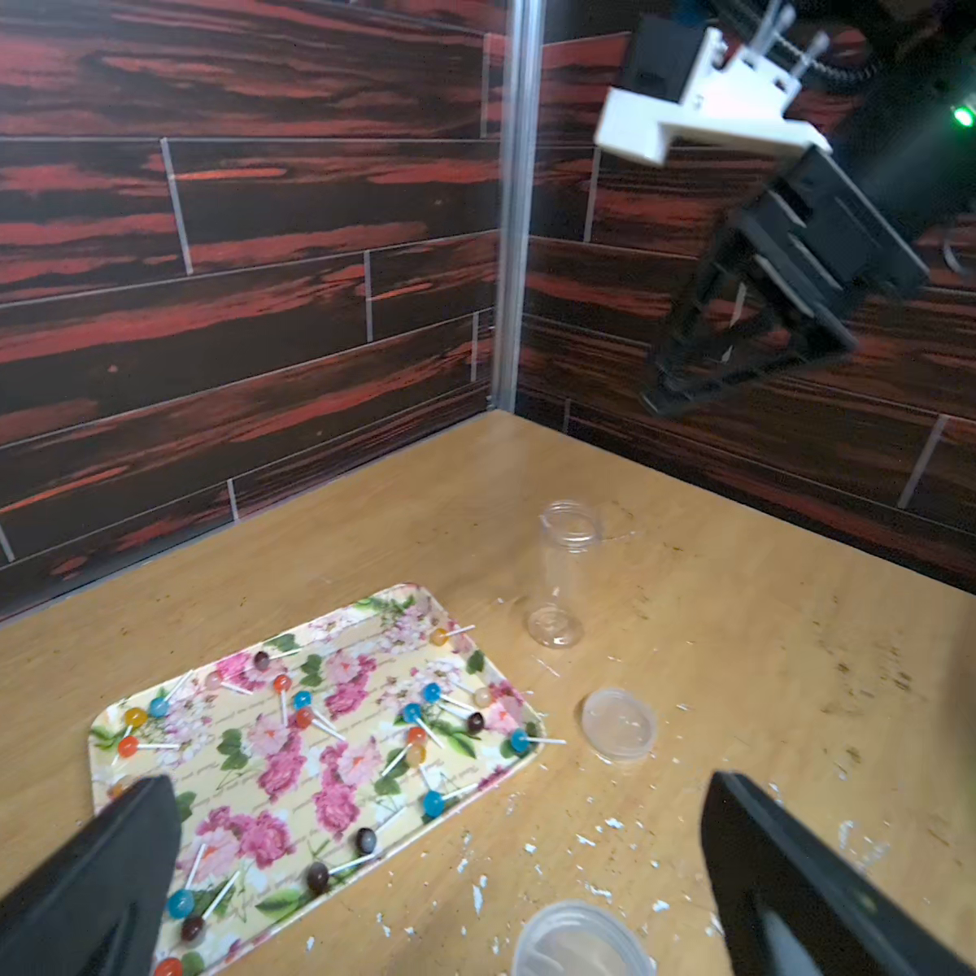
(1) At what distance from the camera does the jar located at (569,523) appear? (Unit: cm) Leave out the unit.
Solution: 46.2
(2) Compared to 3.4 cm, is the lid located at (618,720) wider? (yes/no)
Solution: Yes.
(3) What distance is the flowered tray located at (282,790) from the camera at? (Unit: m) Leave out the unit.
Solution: 0.381
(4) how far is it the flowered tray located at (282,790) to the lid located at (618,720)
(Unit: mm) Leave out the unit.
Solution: 258
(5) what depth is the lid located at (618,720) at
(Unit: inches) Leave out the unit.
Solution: 17.0
